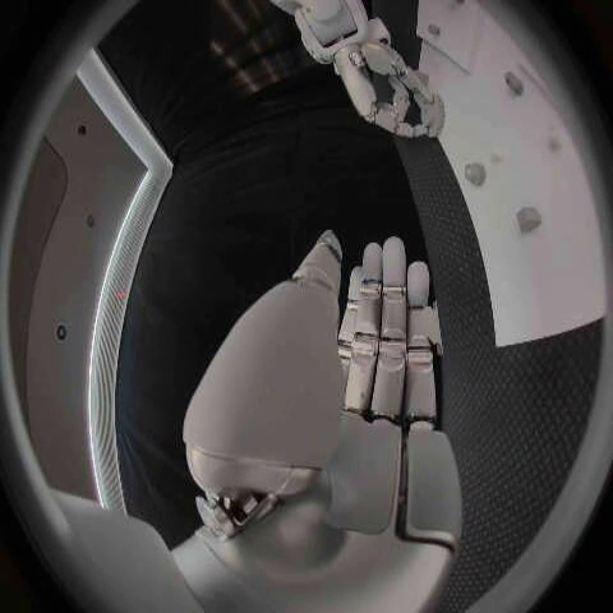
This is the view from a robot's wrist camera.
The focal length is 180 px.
Of the two, pixel column 234, row 221 and pixel column 227, row 142, the one nearest the camera is pixel column 234, row 221.
The photo places pixel column 216, row 250 at a depth of 77.1 cm.
Straight-line distance, pixel column 234, row 134 to pixel column 238, row 245: 101.4 cm.
The z-distance from the camera to pixel column 178, row 164 is 117.1 cm.
